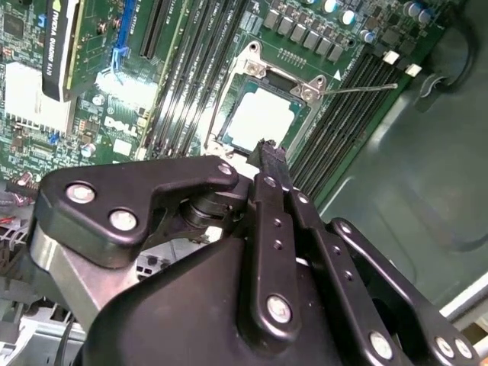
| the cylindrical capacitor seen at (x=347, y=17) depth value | 19.8 cm |
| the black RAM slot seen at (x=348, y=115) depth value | 24.0 cm |
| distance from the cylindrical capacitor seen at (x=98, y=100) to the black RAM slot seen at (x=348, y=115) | 19.4 cm |
